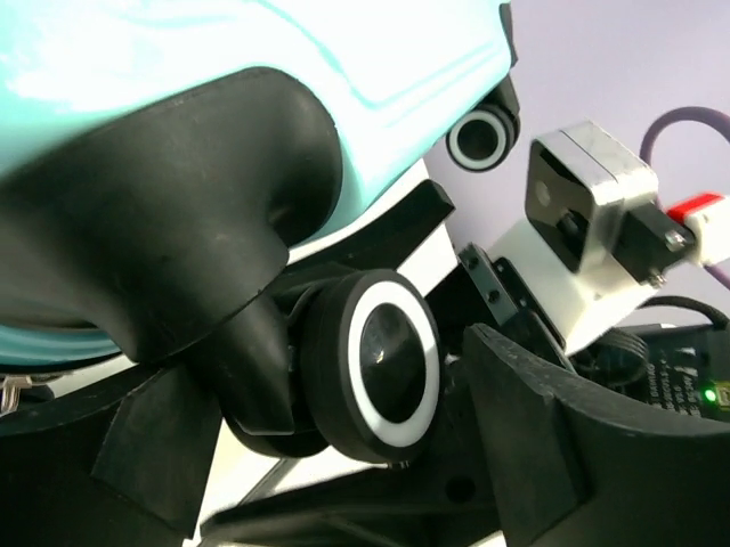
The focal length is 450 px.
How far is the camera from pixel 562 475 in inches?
3.11

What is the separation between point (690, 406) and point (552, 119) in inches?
21.69

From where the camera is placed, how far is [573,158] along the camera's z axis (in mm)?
156

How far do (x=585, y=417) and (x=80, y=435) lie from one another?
3.18 inches

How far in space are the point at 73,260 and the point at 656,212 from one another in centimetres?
16.9

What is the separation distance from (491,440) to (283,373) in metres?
0.06

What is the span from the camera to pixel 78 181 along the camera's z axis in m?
0.07

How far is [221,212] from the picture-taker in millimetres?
89

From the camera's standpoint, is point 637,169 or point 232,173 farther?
point 637,169

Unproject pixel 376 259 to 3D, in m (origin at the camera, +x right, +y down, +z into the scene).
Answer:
(0.004, -0.010, 0.210)

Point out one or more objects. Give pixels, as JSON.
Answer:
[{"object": "white ring", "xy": [382, 365]}, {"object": "teal shell", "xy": [229, 47]}]

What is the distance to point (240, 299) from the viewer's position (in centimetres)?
9.3

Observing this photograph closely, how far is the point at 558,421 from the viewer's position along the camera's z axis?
80 millimetres

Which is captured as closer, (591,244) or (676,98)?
(591,244)

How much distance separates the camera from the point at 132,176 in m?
0.08

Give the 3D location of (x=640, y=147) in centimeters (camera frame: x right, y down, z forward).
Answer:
(36.5, -17.7, 59.2)

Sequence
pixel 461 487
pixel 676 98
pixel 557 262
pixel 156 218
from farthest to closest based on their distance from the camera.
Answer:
pixel 676 98 → pixel 557 262 → pixel 461 487 → pixel 156 218

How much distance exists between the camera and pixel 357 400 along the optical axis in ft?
0.37
